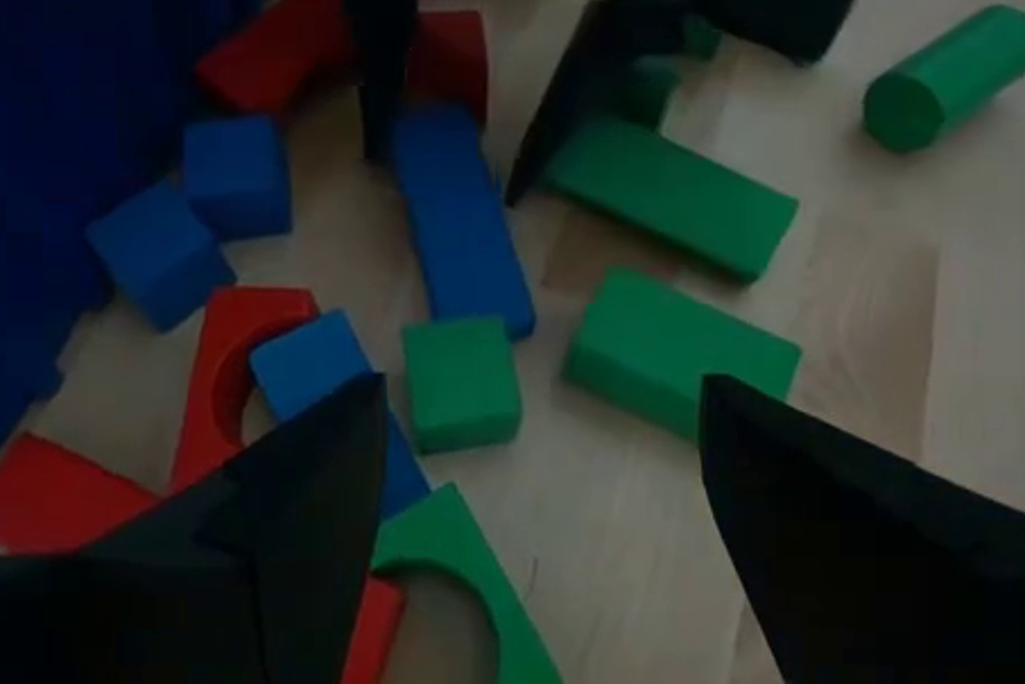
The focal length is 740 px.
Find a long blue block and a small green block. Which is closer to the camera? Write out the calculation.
Long blue block: at (474, 279), depth ≈ 23.1 cm
Small green block: at (460, 352), depth ≈ 20.5 cm
Comparison: 20.5 < 23.1
Answer: small green block
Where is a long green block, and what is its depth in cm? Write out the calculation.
Location: (655, 340)
Endpoints: (654, 421), (707, 306)
Size in pixels = √((707 - 654)² + (421 - 306)²) = 127 px
Real size ≈ 3.7 cm
Depth = focal length · real size / size in pixels = 740 · 3.7 / 127 = 21.6 cm
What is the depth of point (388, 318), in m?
0.24
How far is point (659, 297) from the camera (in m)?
0.21
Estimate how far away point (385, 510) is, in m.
0.20
